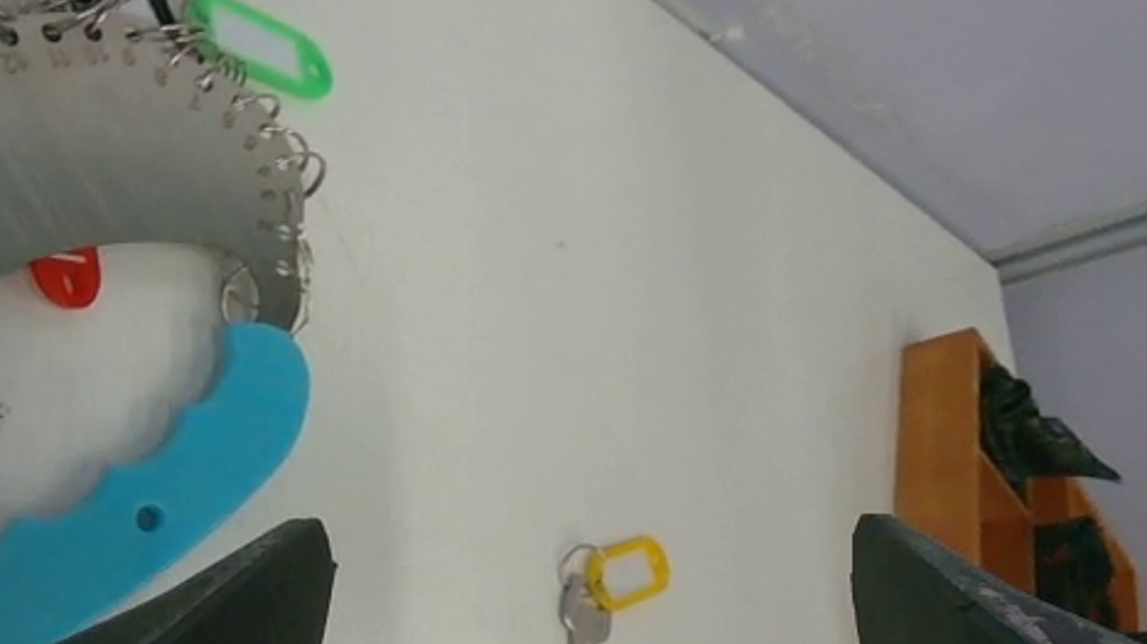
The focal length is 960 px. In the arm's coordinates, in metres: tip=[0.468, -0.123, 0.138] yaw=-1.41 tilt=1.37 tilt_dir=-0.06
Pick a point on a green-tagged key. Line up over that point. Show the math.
Green-tagged key: at (283, 60)
Going straight down, the gripper lands at: (191, 634)
Gap right in the picture ≈ -0.004 m
Gap up in the picture ≈ 0.168 m
Picture right, in the arm's axes = (cos(yaw), sin(yaw)) = (cos(-1.41), sin(-1.41)) = (0.160, -0.987)
Picture up, in the arm's axes = (-sin(yaw), cos(yaw)) = (0.987, 0.160)
Move = gap right × picture right + gap up × picture up = -0.004 × (0.160, -0.987) + 0.168 × (0.987, 0.160) = (0.165, 0.031) m
Target = tip + move = (0.468, -0.123) + (0.165, 0.031) = (0.633, -0.092) m
Distance to move = √(0.165² + 0.031²) = 0.168 m
Lined up to begin with (within 0.02 m)? 0.168 ≥ 0.02, so no
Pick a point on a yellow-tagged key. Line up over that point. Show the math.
Yellow-tagged key: at (627, 573)
Going straight down, the gripper lands at: (191, 634)
Gap right in the picture ≈ 0.162 m
Gap up in the picture ≈ 0.043 m
Picture right, in the arm's axes = (cos(yaw), sin(yaw)) = (cos(-1.41), sin(-1.41)) = (0.160, -0.987)
Picture up, in the arm's axes = (-sin(yaw), cos(yaw)) = (0.987, 0.160)
Move = gap right × picture right + gap up × picture up = 0.162 × (0.160, -0.987) + 0.043 × (0.987, 0.160) = (0.068, -0.153) m
Target = tip + move = (0.468, -0.123) + (0.068, -0.153) = (0.536, -0.276) m
Distance to move = √(0.068² + (-0.153)²) = 0.167 m
Lined up to begin with (within 0.02 m)? 0.167 ≥ 0.02, so no
